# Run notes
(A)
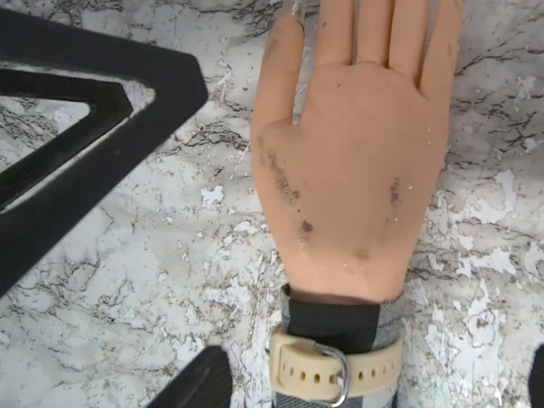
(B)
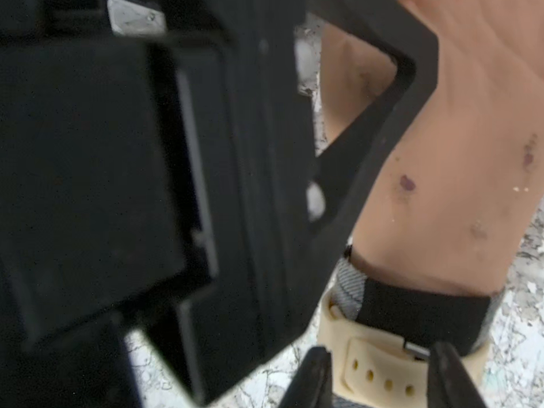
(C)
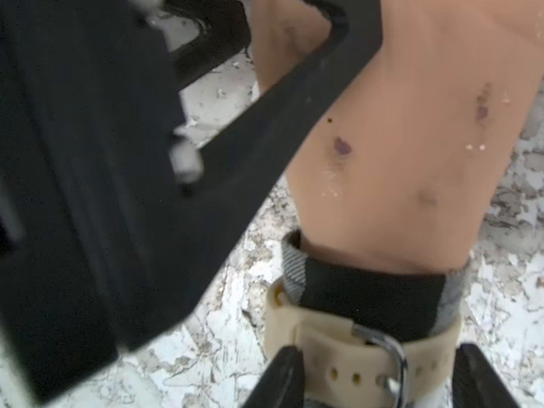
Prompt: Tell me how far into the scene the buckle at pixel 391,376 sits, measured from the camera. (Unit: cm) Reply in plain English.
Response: The buckle at pixel 391,376 sits about 9.7 cm away.

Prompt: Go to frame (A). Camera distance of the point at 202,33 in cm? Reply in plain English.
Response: The camera is 23.9 cm from the point at 202,33.

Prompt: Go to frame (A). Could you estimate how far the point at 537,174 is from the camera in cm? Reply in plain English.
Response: Maybe 15.5 cm.

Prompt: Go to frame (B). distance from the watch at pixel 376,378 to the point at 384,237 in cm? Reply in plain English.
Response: Best guess: 3.6 cm.

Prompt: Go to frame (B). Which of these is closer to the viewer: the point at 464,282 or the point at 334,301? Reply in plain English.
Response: The point at 464,282 sits closer.

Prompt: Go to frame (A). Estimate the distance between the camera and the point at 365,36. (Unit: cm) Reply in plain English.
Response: Estimated at 16.2 cm.

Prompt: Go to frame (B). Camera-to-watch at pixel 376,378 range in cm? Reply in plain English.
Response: Roughly 10.8 cm.

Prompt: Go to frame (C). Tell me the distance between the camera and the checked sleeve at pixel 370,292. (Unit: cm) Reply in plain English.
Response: The depth is 10.0 cm.

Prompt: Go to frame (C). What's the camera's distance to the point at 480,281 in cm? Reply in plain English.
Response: That's 13.6 cm.

